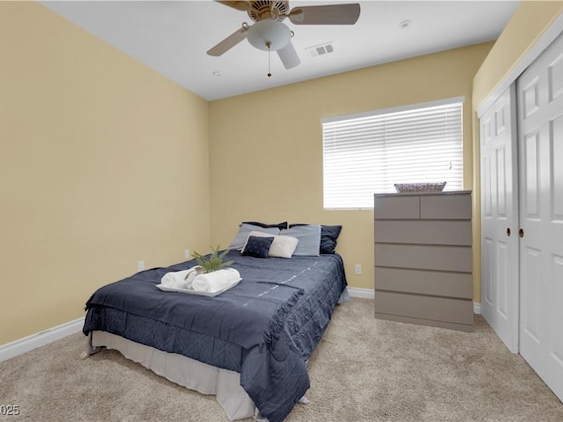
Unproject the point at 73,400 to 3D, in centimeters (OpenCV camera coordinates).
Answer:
(-118, 108, 152)

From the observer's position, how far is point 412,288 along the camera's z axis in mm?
2489

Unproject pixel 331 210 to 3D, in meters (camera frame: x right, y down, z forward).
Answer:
(0.64, -0.01, 3.41)

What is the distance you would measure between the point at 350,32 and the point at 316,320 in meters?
2.57

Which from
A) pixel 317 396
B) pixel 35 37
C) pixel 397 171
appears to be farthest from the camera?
pixel 397 171

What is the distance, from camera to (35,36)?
2.16m

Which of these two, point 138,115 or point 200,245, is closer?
point 138,115

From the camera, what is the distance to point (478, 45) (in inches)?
108

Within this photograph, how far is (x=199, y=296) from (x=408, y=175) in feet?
8.44

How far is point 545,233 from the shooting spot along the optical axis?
1.64m

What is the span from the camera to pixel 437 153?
9.73ft

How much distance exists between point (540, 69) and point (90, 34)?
3605 millimetres

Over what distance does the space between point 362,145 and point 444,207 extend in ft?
4.15

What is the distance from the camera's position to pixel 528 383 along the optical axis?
5.37 ft

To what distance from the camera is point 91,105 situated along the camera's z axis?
2562 mm

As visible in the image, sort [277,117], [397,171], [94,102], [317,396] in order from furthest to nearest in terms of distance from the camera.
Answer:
1. [277,117]
2. [397,171]
3. [94,102]
4. [317,396]

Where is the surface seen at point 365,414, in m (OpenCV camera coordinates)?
(0.44, 1.06, 1.41)

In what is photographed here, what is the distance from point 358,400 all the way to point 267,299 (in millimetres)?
745

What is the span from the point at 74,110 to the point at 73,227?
3.49 feet

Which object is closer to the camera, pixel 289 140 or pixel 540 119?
pixel 540 119

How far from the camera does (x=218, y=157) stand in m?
4.11

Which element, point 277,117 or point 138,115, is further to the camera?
point 277,117

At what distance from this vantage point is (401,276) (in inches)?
99.7
